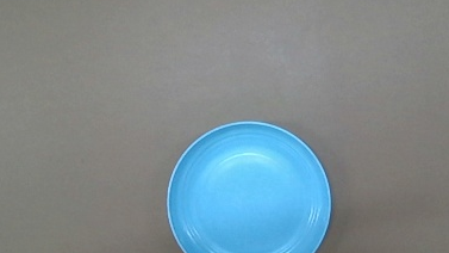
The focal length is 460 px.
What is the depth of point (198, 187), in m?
0.57
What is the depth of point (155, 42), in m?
0.58
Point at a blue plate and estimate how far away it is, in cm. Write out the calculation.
Location: (248, 192)
Edges: (168, 202), (330, 202)
Size in pixels = 330 - 168 = 162 px
Physical size ≈ 19.6 cm
Distance from the camera = focal length × physical size / size in pixels = 460 × 19.6 / 162 = 55.7 cm
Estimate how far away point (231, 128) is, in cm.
55.9
